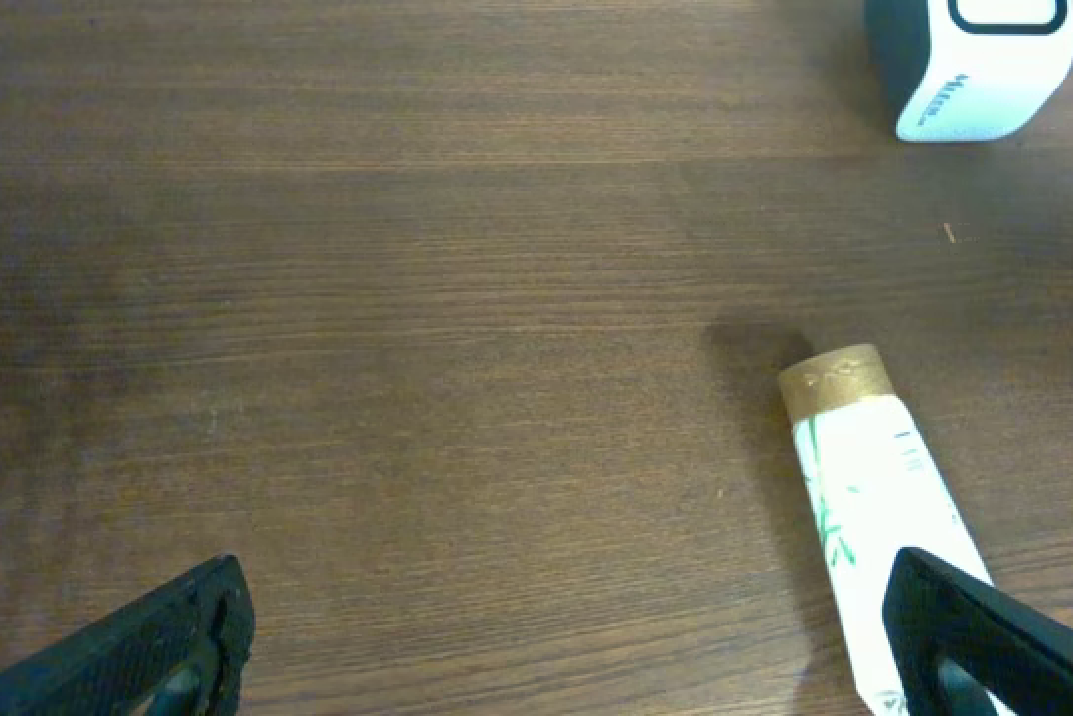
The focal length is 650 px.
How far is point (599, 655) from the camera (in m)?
0.281
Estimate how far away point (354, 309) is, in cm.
32.9
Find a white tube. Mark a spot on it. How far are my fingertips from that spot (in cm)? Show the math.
Where the fingertips would meet: pixel (566, 588), depth ≈ 9.5 cm
White tube: pixel (881, 500), depth ≈ 27.3 cm
Ahead = object depth - fingertip depth = 27.3 - 9.5 = 17.8 cm
Right of the fingertips ≈ 13.2 cm
Down from the fingertips ≈ 2.6 cm
Distance = sqrt(ahead^2 + right^2 + down^2) = sqrt(17.8^2 + 13.2^2 + 2.6^2) = 22.3 cm
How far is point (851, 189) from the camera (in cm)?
38.7
